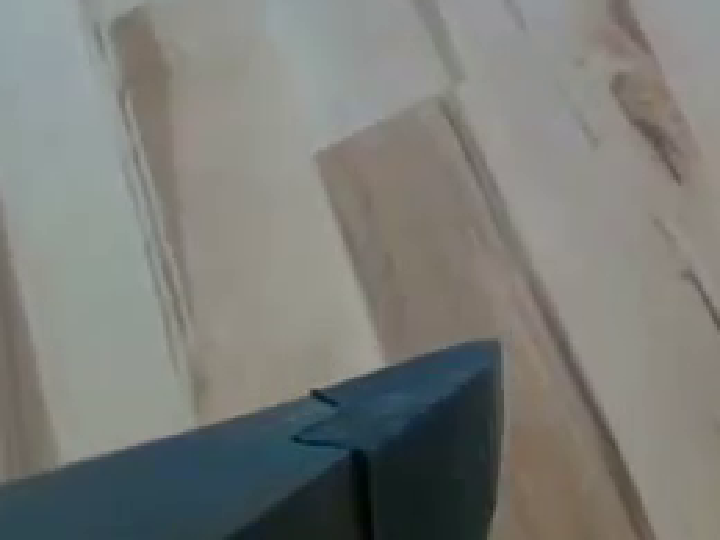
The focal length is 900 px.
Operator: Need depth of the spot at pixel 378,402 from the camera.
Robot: It's roughly 86 mm from the lens.
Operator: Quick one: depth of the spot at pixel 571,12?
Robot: Depth: 215 mm.
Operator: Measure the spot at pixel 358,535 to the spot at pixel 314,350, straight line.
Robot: My estimate is 163 mm.
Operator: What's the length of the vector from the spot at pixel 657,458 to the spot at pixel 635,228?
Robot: I get 52 mm.
